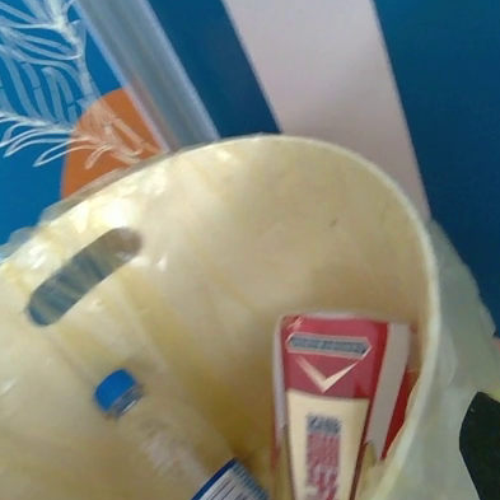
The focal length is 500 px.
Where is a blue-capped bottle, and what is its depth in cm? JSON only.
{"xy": [204, 493], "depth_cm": 27.7}
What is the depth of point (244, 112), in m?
0.367
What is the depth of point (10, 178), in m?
0.393
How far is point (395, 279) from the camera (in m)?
0.250
